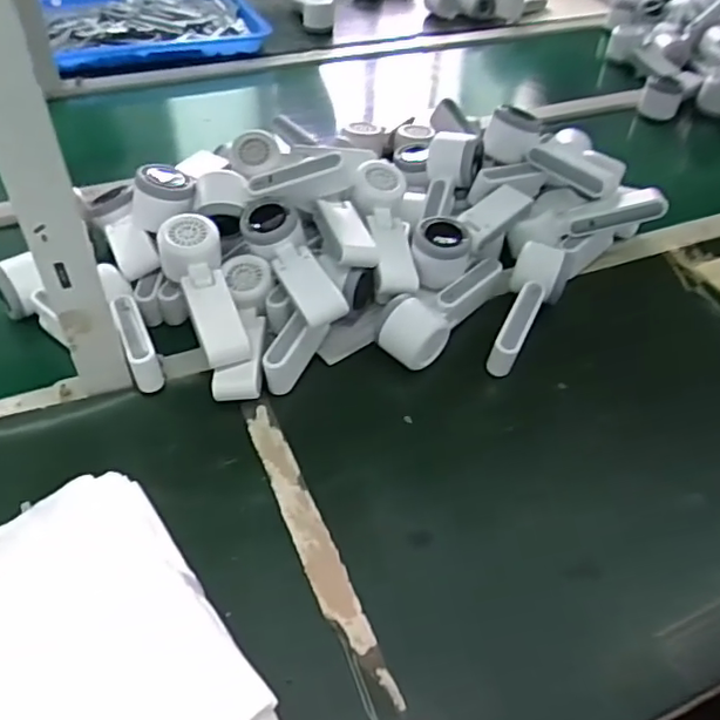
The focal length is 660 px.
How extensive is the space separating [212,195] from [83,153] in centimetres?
55.9

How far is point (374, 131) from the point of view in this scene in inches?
34.65

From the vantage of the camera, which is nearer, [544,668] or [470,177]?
[544,668]

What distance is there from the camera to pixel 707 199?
1041mm

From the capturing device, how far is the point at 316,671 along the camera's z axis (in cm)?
44.1

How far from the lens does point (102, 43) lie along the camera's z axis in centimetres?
109.4

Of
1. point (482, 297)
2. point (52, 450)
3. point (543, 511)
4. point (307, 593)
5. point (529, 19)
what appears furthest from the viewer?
point (529, 19)

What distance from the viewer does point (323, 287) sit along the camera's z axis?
1.968 feet

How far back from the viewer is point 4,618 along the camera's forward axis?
408 millimetres

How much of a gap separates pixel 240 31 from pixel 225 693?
3.722 ft

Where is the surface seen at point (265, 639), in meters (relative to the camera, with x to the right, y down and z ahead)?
(-0.065, 0.192, 0.452)

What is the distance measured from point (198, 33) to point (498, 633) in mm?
1082

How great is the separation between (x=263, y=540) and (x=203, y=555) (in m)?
0.045

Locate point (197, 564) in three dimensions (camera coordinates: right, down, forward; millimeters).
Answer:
(-118, 149, 478)

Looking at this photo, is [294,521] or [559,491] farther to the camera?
[559,491]

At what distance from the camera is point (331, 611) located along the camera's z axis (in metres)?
0.470

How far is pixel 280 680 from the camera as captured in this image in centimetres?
43.6

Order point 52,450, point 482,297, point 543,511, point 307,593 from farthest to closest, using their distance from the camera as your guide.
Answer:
point 482,297 → point 543,511 → point 52,450 → point 307,593

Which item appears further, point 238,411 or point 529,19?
point 529,19

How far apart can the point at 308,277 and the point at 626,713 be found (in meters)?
0.452

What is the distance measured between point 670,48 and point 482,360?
842mm

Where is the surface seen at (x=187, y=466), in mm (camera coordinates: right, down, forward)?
(-141, 86, 535)

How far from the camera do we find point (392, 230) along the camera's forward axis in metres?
0.684
